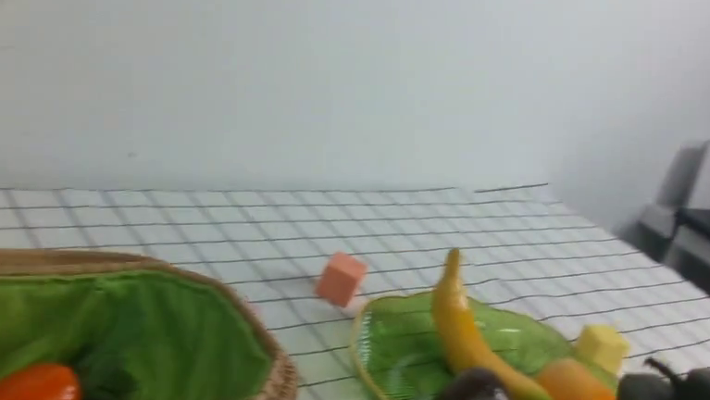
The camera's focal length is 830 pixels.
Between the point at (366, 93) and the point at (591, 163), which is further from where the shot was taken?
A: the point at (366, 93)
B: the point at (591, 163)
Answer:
B
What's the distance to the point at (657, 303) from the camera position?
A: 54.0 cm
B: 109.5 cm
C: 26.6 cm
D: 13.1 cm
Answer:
B
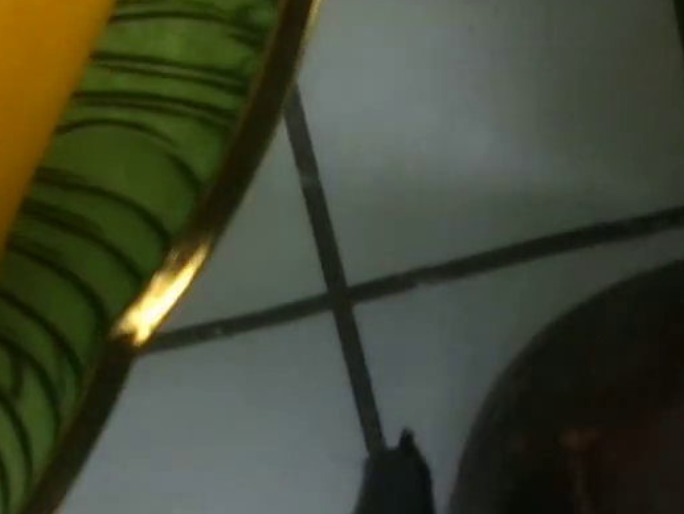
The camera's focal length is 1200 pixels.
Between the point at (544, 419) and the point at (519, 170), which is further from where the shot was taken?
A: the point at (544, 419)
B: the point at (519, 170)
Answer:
B
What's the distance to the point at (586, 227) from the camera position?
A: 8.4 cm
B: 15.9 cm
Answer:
B
